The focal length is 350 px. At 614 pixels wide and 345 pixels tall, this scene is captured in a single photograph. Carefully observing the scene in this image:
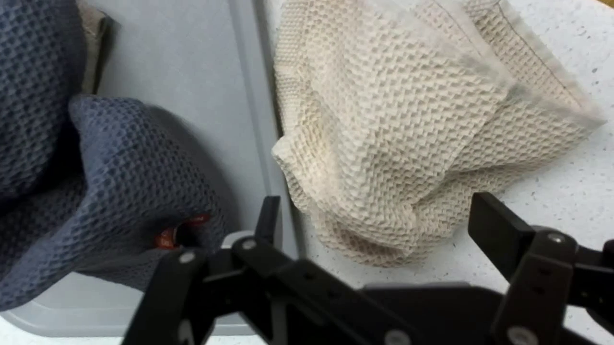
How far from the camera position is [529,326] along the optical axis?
0.071 meters

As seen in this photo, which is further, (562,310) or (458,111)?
(458,111)

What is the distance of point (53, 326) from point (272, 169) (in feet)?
0.904

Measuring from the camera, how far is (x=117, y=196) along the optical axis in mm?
178

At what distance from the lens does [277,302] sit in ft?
0.311

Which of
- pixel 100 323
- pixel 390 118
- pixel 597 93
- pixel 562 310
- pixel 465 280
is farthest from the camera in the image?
pixel 100 323

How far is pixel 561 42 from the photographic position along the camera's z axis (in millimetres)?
211

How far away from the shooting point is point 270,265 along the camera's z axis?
0.328ft

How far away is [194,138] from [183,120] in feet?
0.051

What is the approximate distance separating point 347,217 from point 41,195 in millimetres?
196

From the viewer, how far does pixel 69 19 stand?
205mm

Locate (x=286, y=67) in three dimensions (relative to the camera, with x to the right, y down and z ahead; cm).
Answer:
(-1.6, -6.8, 23.3)

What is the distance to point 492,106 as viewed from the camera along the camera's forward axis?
17.0cm

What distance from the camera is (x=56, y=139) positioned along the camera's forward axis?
0.680ft

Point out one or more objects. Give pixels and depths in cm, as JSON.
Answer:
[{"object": "grey tray", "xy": [192, 72], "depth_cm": 24.5}]

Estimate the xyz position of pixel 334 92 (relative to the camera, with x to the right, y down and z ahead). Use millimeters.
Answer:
(13, -43, 198)

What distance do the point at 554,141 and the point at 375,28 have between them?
113 millimetres

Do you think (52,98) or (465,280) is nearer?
(52,98)
